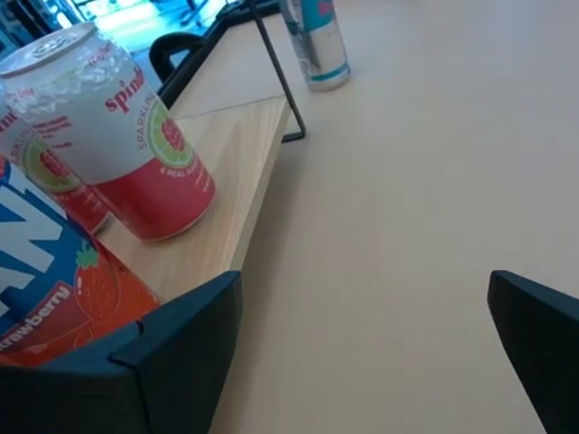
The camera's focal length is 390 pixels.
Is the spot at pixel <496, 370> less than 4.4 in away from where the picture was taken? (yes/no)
no
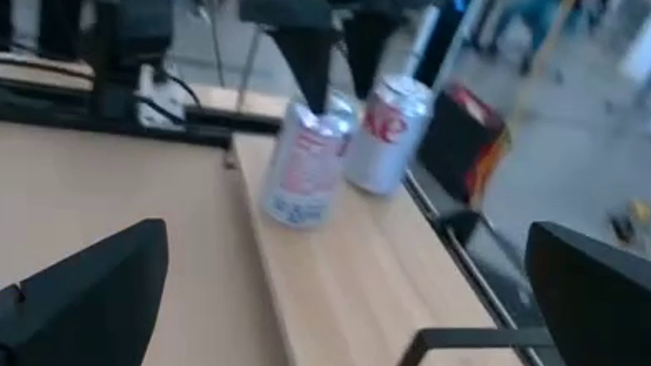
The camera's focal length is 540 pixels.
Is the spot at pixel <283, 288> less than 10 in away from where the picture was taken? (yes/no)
no
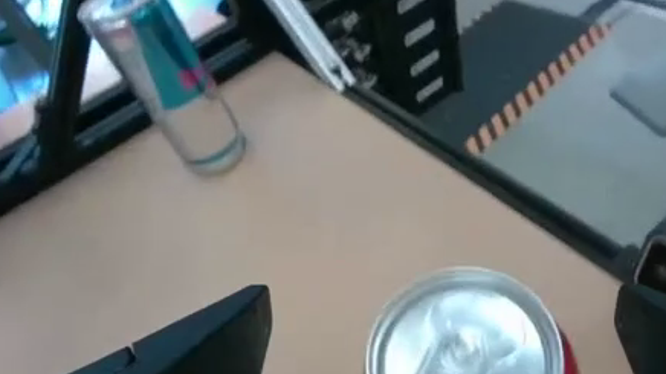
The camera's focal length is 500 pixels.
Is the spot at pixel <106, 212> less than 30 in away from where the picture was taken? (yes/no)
yes
